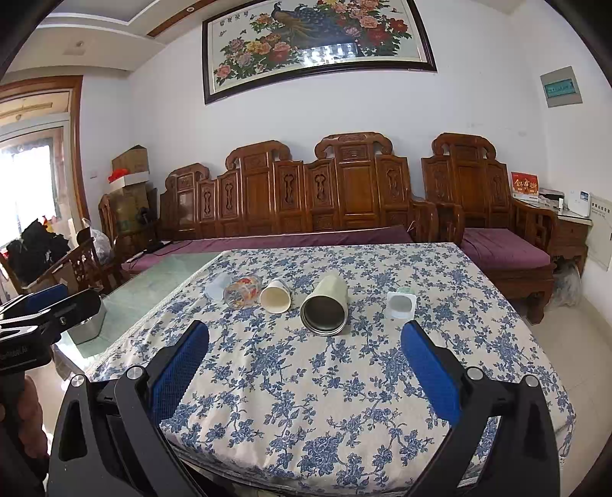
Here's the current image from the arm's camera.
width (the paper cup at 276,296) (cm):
7.9
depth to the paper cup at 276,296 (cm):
54.3
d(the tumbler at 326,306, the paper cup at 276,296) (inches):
5.3
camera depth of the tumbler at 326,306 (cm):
46.4
